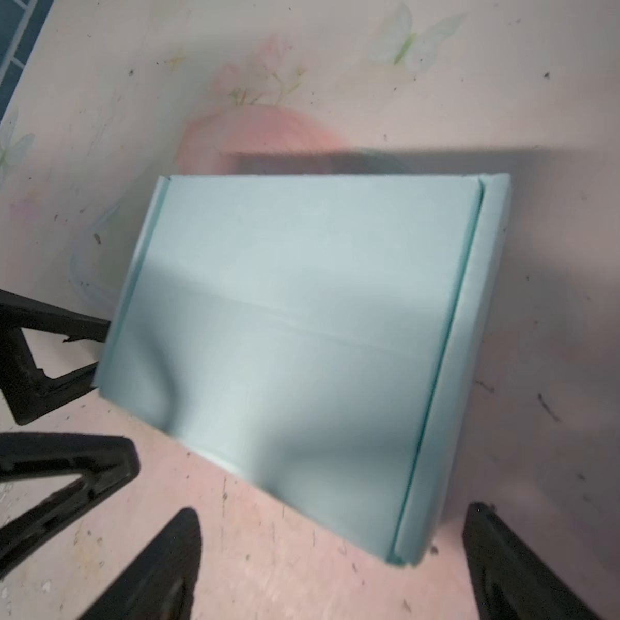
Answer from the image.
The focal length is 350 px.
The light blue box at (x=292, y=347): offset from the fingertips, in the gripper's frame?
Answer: Left by 1.0cm; up by 2.8cm; forward by 4.0cm
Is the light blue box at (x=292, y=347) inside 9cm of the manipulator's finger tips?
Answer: Yep
